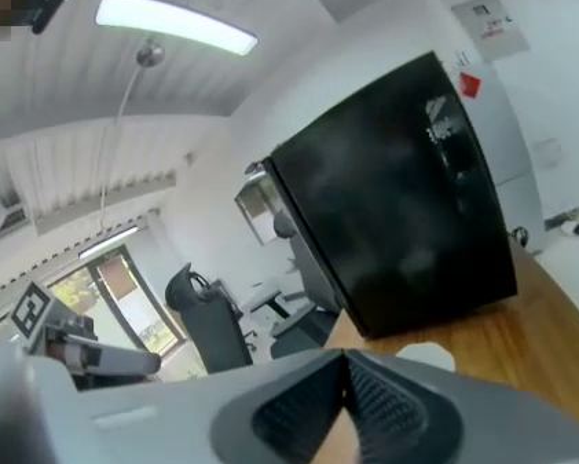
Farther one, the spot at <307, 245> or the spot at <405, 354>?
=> spot at <307, 245>
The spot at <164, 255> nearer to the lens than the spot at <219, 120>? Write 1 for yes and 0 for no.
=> 0
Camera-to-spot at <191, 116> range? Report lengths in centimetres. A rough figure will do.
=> 234
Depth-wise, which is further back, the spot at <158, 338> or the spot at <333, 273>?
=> spot at <158, 338>
